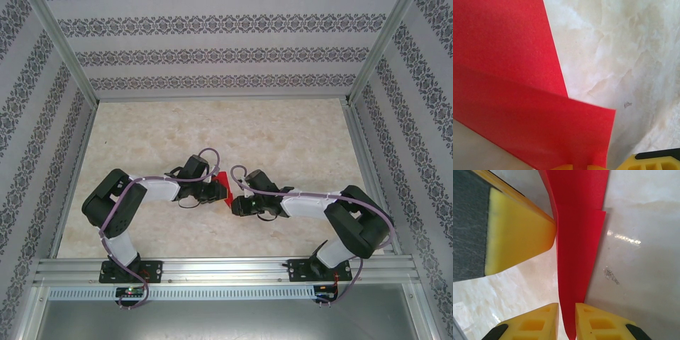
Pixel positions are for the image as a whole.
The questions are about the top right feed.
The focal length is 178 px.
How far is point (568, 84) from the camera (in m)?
0.103
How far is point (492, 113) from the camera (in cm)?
6.6
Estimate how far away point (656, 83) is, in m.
0.200
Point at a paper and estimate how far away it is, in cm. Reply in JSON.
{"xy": [528, 112], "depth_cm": 7.1}
